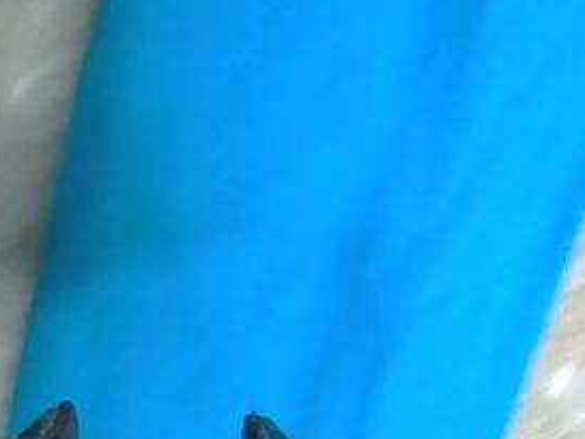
Who is nearer to the camera, pixel (469, 409) or pixel (117, 65)?
Answer:
pixel (117, 65)
Who is nearer to the camera, pixel (72, 110) or pixel (343, 82)?
Answer:
pixel (72, 110)
Who is nearer to the camera, pixel (414, 138) or pixel (166, 227)?
Answer:
pixel (166, 227)
Where along the depth axis is pixel (54, 274), counting from the camera?
Answer:
0.188 m
Give the 3D distance separating pixel (54, 274) and pixel (117, 65).
Answer:
0.048 m
